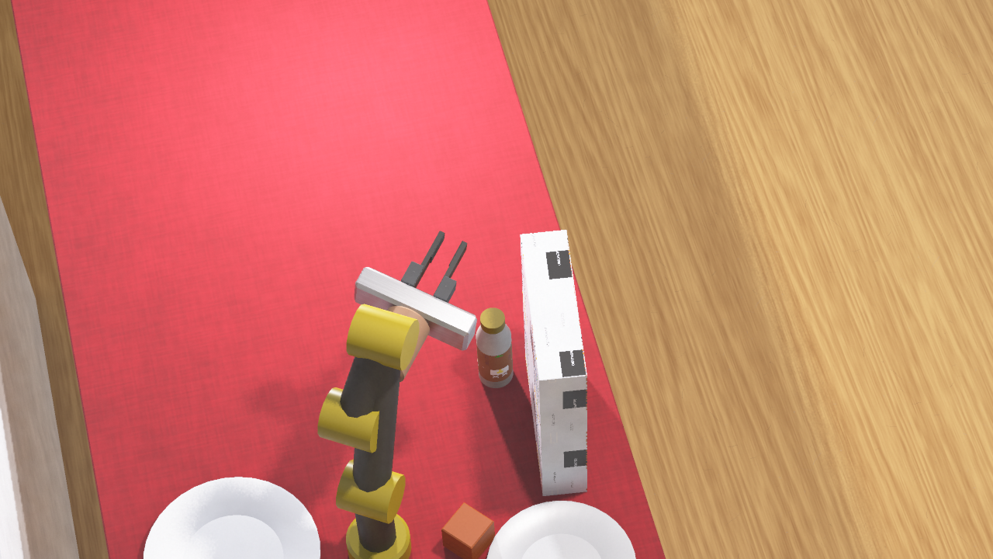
Next: the cube located at <468, 532> or point <6, 374>, which is closer to the camera? Reply in plain English.
The cube located at <468, 532> is in front.
What distance separates the bottle located at <494, 349> from the camera? Reply in plain English.
It's about 3.0 metres away.
Depth-wise, point <375, 425> or point <587, 290>: which comes first? Reply in plain English.
Point <375, 425>, by the look of it.
How far is the box located at <555, 362> from where the picture was taken? Reply in plain English.
I'd say 2.7 metres.
What's the camera depth reading for point <291, 534>? Reply in plain English.
Roughly 2.9 metres.
What depth would a depth sensor at the camera report for point <544, 234>? Reply in plain English.
Maybe 2.8 metres.
Measure the bottle located at <494, 349> to the box located at <555, 362>, straight line. Reply in plain English.
It comes to 0.2 metres.
Does point <195, 558> fall at a range of less than 1 metre from the camera?
no
